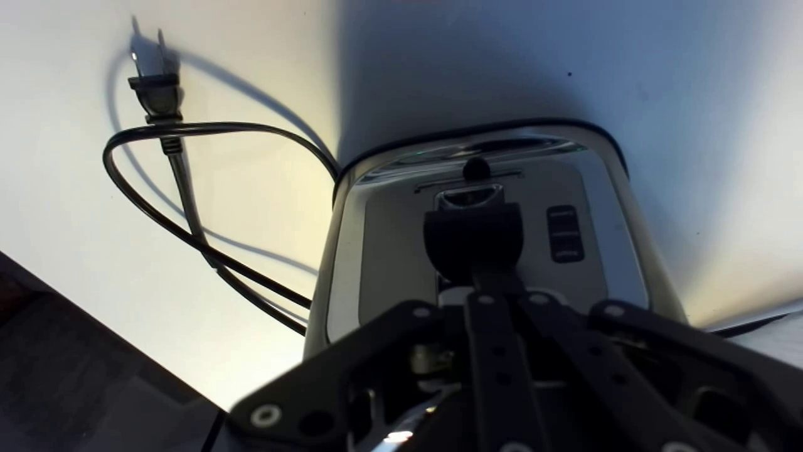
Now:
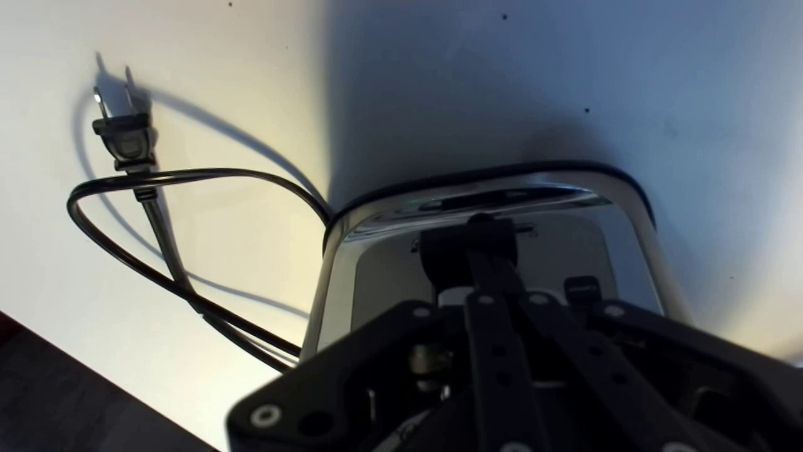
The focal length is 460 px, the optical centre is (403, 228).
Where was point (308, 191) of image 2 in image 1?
[319, 147]
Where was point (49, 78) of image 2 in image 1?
[87, 40]
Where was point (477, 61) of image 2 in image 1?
[472, 27]
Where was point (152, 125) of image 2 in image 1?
[180, 84]
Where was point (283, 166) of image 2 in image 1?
[296, 124]
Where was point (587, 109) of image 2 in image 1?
[570, 73]
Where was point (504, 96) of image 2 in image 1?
[496, 60]
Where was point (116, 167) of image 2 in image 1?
[148, 121]
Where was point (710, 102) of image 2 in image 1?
[676, 66]
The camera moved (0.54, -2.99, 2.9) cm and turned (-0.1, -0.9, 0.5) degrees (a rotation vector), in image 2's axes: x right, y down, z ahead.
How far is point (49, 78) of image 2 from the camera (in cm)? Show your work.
Match in image 1: (87, 40)
Lens distortion: small
Corrected for the turn = (87, 40) rotated by (0.1, 0.9, -0.5) degrees = (96, 44)
Disparity in x = 96 - 49 = 47 px
Pixels from centre = 96 - 403 = -307 px
Depth = (focal length * move right - pixels from centre * move ahead) / disparity = (460 * 0.54 - (-307) * 2.9) / 47 = (248.4 - (-890.3)) / 47 = 1138.7 / 47 = 24.2 cm
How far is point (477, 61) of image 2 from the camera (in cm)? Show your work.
Match in image 1: (472, 27)
Lens distortion: small
Corrected for the turn = (472, 27) rotated by (0.1, 0.9, -0.5) degrees = (478, 25)
Disparity in y = 25 - 61 = -36 px
Pixels from centre = 25 - 228 = -203 px
Depth = (focal length * move down - pixels from centre * move ahead) / disparity = (460 * (-2.99) - (-203) * 2.9) / (-36) = (-1375.4 - (-588.7)) / (-36) = -786.7 / (-36) = 21.9 cm
